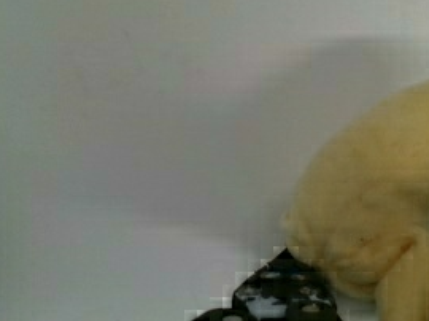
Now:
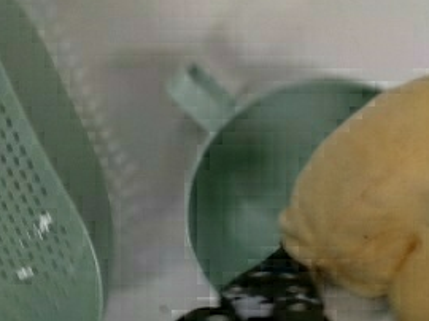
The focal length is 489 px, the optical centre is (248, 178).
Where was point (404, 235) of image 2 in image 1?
moved
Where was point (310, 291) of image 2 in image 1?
on the gripper
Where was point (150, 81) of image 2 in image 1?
out of view
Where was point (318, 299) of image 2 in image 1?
on the gripper
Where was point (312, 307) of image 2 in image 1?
on the gripper
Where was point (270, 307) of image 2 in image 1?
on the gripper
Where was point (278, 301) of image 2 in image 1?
on the gripper
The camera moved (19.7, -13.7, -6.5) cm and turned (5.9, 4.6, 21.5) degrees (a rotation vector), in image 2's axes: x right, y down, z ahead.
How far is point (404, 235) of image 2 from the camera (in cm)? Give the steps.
In image 1: it moved, so can't triangulate
Depth ~ 13.5 cm
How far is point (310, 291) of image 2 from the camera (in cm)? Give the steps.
In image 1: it moves with the camera, so can't triangulate
Depth ~ 12.5 cm
